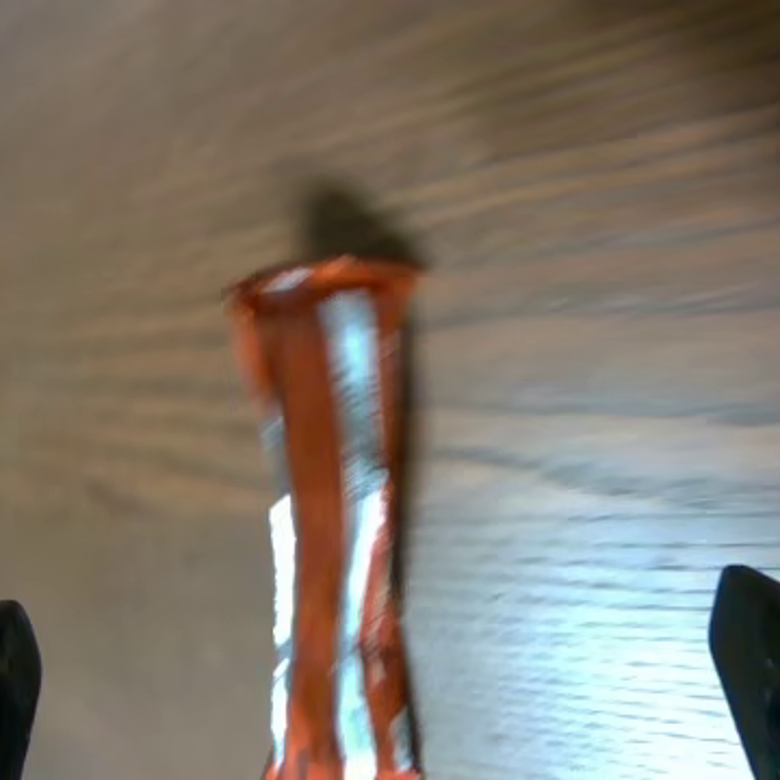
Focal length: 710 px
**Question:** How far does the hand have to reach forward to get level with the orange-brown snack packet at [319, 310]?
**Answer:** Close to 9.6 centimetres.

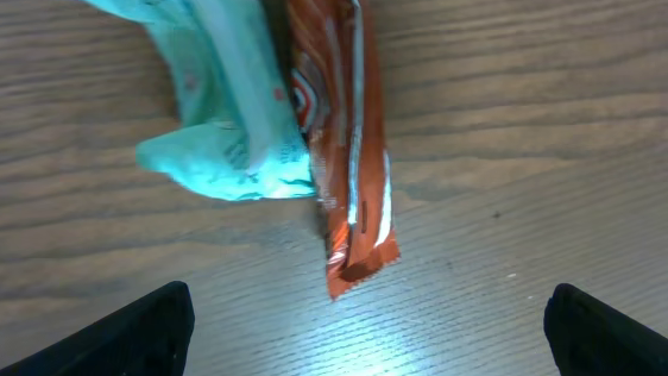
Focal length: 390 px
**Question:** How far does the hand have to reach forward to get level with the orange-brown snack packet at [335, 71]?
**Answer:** Close to 9.7 centimetres.

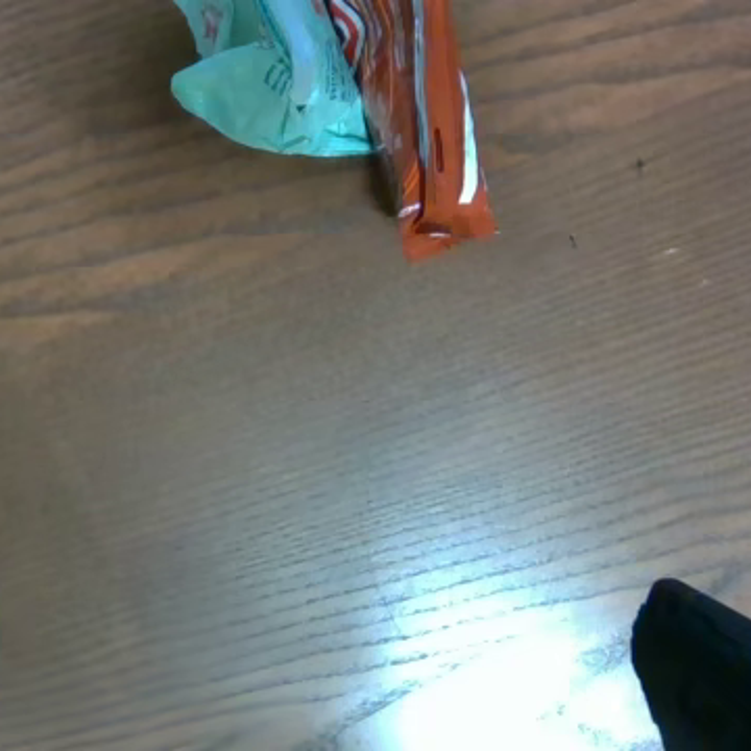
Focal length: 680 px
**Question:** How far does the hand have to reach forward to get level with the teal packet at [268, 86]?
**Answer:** Close to 17.3 centimetres.

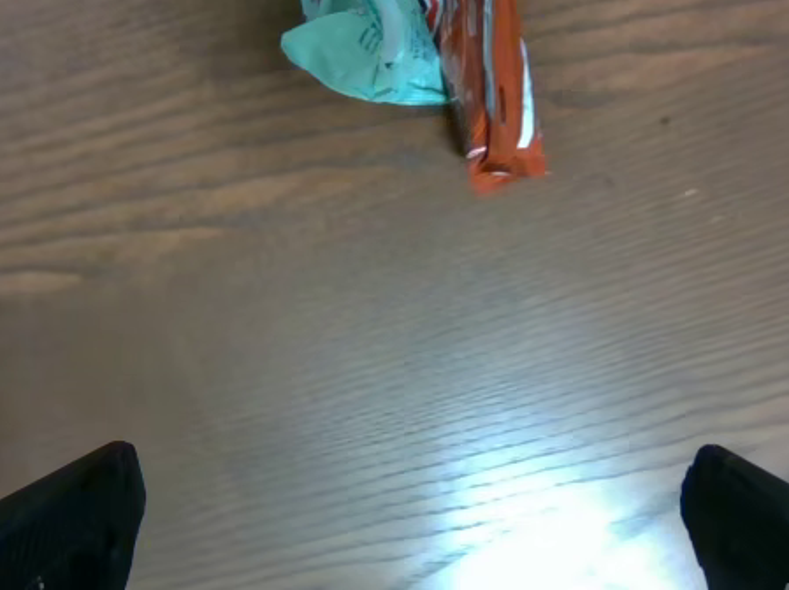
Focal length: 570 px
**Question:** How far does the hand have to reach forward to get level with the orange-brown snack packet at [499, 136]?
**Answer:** Close to 16.8 centimetres.

